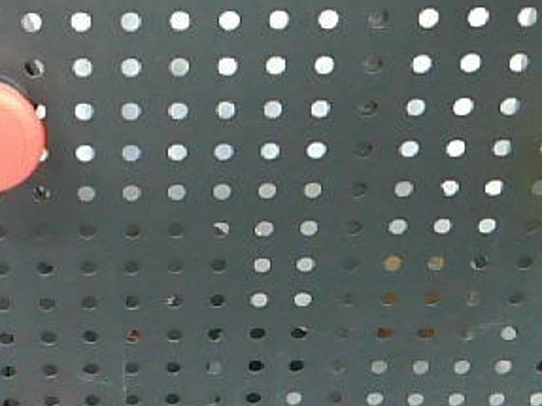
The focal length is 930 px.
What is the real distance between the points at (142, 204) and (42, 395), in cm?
9.4
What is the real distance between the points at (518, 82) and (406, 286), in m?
0.09
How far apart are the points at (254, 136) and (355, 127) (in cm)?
3.4
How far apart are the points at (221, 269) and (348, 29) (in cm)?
9.9
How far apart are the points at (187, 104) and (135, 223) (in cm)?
4.9
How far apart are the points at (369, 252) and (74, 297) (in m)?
0.11
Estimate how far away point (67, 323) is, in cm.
34.8
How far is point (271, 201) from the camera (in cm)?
32.5
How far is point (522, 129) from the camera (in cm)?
31.7
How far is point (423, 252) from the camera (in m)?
0.34
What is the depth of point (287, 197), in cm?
32.3
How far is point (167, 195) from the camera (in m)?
0.32
